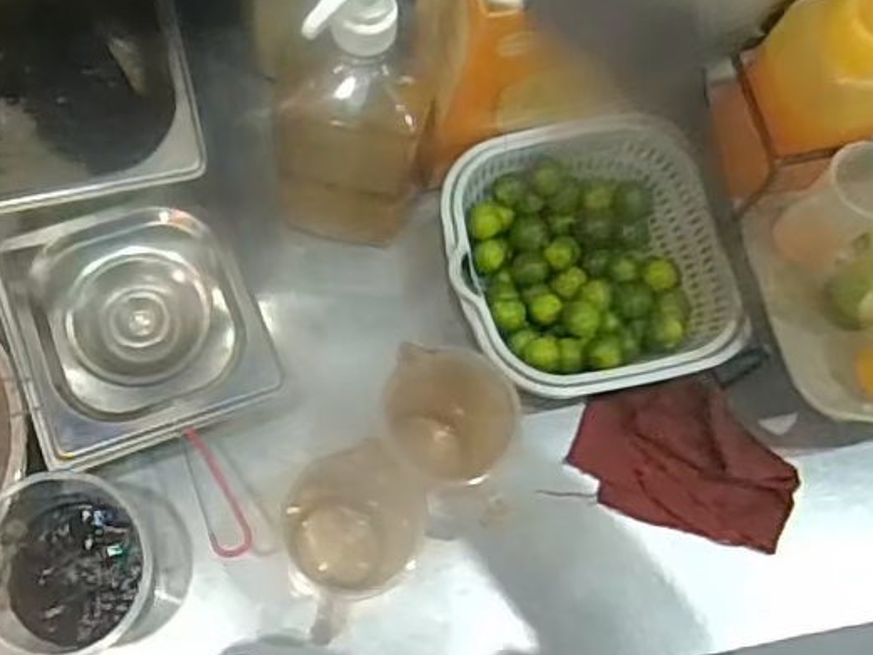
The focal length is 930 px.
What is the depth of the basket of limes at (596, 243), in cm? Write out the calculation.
Opposite edges: (451, 291), (718, 231)
Actual span ≈ 21.2 cm
Apparent span = √((718 − 451)² + (291 − 231)²) = 274 px
Depth = focal length × actual span ÷ apparent span = 930 × 21.2 ÷ 274 = 72.0 cm
